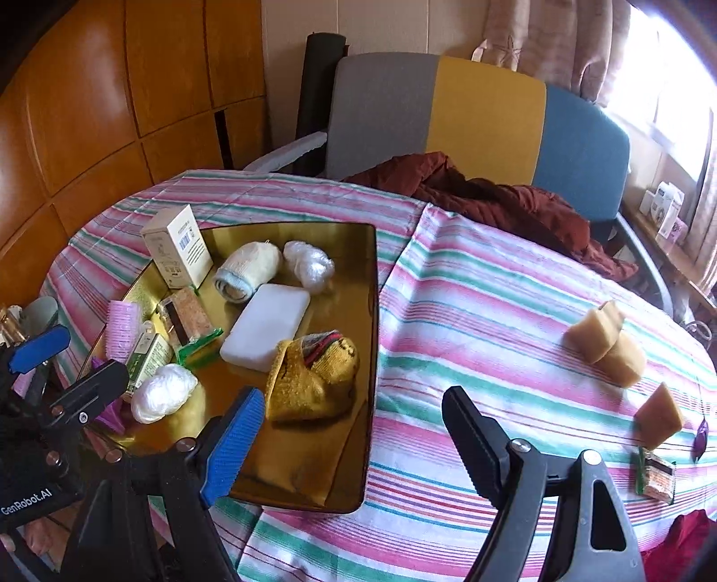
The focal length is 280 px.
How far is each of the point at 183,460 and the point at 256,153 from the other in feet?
4.80

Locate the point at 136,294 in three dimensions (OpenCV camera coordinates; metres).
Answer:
(-0.254, -0.022, 0.250)

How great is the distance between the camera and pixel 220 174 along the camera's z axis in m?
0.59

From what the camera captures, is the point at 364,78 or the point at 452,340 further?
the point at 364,78

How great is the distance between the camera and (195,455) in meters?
0.07

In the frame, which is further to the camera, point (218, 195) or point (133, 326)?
point (218, 195)

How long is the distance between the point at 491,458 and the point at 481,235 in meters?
0.39

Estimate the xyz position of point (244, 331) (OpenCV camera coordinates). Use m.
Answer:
(-0.098, 0.017, 0.238)

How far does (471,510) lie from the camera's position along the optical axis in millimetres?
152

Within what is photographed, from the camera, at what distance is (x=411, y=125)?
75.6cm

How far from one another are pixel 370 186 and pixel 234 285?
403 millimetres

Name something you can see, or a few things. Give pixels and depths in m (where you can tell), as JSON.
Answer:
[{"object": "small snack pack", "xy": [656, 477]}, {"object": "brown garment", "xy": [493, 197], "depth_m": 0.475}, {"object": "purple wrapper", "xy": [700, 434]}, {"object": "white block", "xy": [266, 326], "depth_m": 0.243}, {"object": "gold tray", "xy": [371, 313]}]

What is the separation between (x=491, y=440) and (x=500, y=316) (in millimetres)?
242

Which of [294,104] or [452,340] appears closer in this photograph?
[452,340]

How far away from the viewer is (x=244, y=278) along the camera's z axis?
269mm

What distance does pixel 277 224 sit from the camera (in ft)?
1.01

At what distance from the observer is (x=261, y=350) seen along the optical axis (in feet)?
0.74

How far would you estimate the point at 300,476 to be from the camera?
0.18 meters
